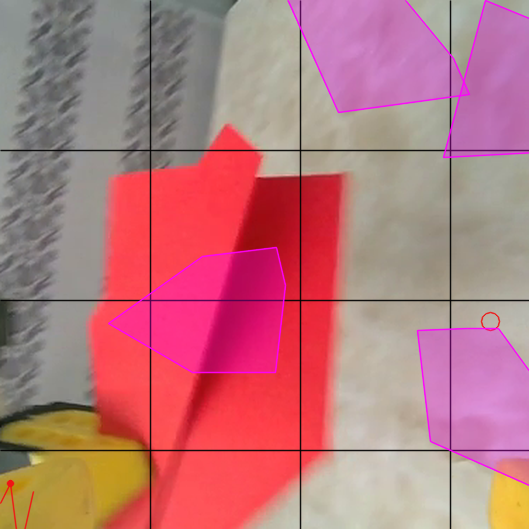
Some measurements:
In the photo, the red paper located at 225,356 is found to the left of the gripper.
